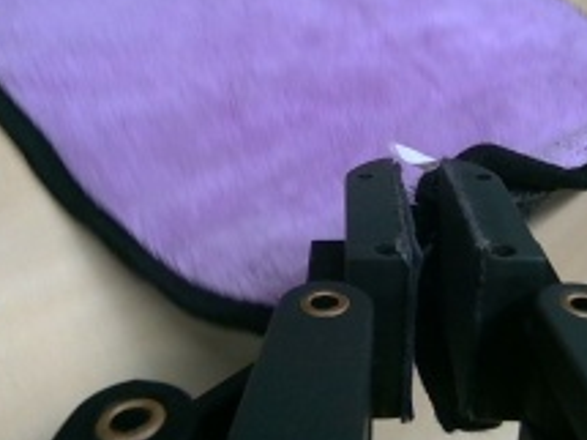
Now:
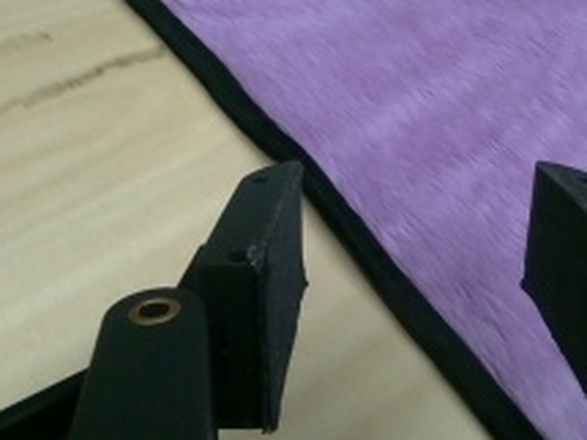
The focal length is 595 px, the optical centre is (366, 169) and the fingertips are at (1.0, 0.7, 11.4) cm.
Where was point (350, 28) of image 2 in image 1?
[175, 112]
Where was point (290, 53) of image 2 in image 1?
[114, 131]
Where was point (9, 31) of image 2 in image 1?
out of view
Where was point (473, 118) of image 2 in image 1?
[277, 194]
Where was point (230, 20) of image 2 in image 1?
[60, 98]
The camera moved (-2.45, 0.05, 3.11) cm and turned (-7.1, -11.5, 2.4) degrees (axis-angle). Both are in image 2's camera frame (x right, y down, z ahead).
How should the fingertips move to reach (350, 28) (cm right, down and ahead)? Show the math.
Match in image 1: (175, 112)
Lens distortion: small
With the camera's turn undone = (175, 112) rotated by (7.1, 11.5, -2.4) degrees = (295, 46)
Disparity in x = 295 - 350 = -55 px
Pixels from centre = 295 - 366 = -71 px
Depth = (focal length * move right - pixels from centre * move ahead) / disparity = (595 * (-2.45) - (-71) * 3.11) / (-55) = (-1457.75 - (-220.81)) / (-55) = -1236.94 / (-55) = 22.5 cm
Right of the camera = (x - centre x) * depth / focal length = (350 - 366) * 22.5 / 595 = -0.6 cm
Down from the camera = (y - centre y) * depth / focal length = (28 - 169) * 22.5 / 595 = -5.3 cm
Offset = (right, down, depth) - fingertips = (-0.6, -5.3, 22.5) - (1.0, 0.7, 11.4) = (-1.6, -6.0, 11.1) cm
Would the fingertips close on that exact spot? no
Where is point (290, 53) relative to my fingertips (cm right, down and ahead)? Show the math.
Match in image 1: (114, 131)
Lens distortion: small
With the camera's turn undone = (114, 131) rotated by (7.1, 11.5, -2.4) degrees = (240, 68)
Disparity in x = 240 - 290 = -50 px
Pixels from centre = 240 - 366 = -126 px
Depth = (focal length * move right - pixels from centre * move ahead) / disparity = (595 * (-2.45) - (-126) * 3.11) / (-50) = (-1457.75 - (-391.86)) / (-50) = -1065.89 / (-50) = 21.3 cm
Right of the camera = (x - centre x) * depth / focal length = (290 - 366) * 21.3 / 595 = -2.7 cm
Down from the camera = (y - centre y) * depth / focal length = (53 - 169) * 21.3 / 595 = -4.2 cm
Offset = (right, down, depth) - fingertips = (-2.7, -4.2, 21.3) - (1.0, 0.7, 11.4) = (-3.7, -4.9, 9.9) cm
Would the fingertips close on that exact spot? no
